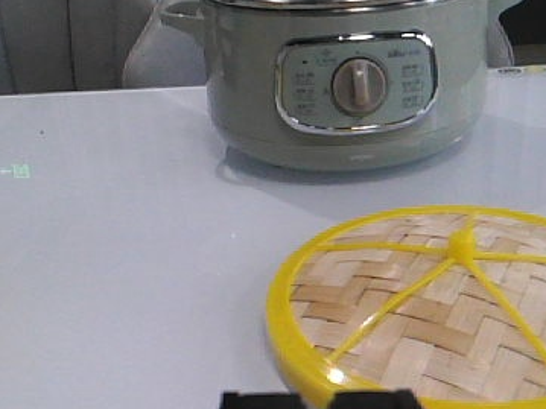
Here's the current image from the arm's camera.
the flat woven bamboo lid near (467, 329) z distance from camera: 14 inches
pixel (437, 257) z distance from camera: 16 inches
pixel (279, 268)-to-grey electric pot near (344, 50) depth gap: 3 inches
pixel (161, 60) observed depth: 37 inches
the flat woven bamboo lid near (467, 329) ↔ the grey electric pot near (344, 50) distance: 10 inches
Euclidean pixel (531, 388)–pixel (139, 104): 24 inches
larger camera distance pixel (411, 355) or pixel (139, 104): pixel (139, 104)
depth to pixel (531, 388): 13 inches
